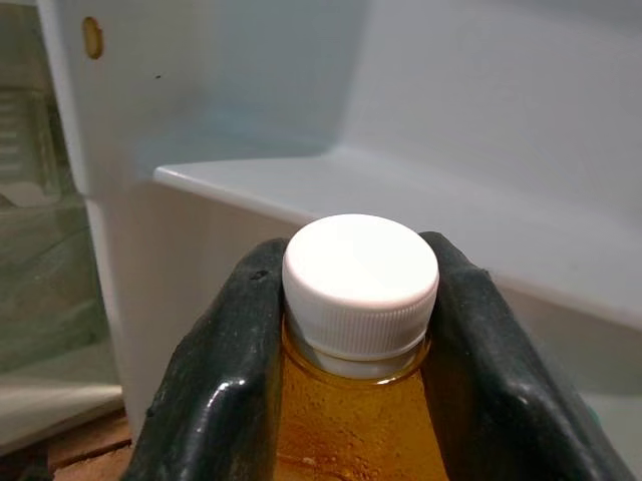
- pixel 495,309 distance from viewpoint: 6.4 cm
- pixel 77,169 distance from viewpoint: 16.4 cm
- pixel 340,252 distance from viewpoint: 7.4 cm
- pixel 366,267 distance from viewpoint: 7.1 cm
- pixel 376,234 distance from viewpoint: 7.9 cm
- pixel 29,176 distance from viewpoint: 35.9 cm
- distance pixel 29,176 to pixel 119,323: 22.1 cm
